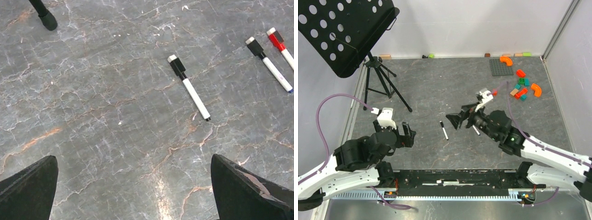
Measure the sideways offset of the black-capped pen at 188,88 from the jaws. 7.9 centimetres to the right.
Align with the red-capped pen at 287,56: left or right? Right.
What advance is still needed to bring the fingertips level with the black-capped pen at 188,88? Around 21.4 centimetres.
